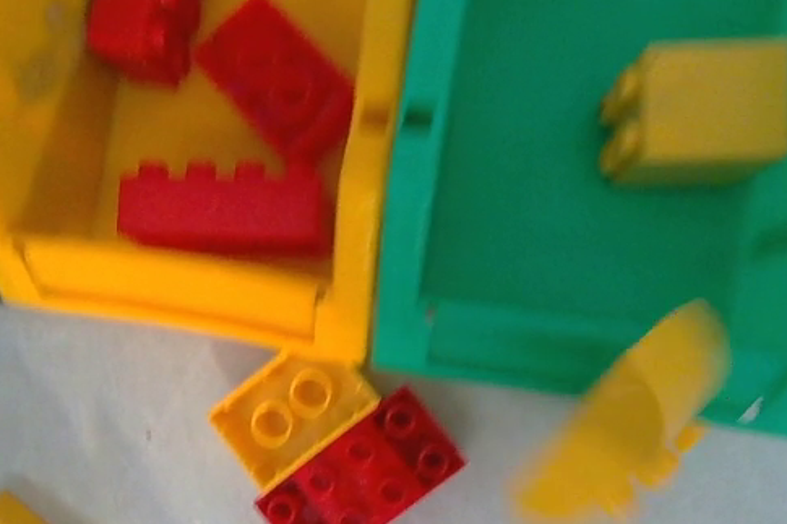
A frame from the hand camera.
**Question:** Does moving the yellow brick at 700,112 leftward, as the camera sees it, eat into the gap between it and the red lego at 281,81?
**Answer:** Yes.

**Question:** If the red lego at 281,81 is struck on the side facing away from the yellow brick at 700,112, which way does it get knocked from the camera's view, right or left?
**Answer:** Right.

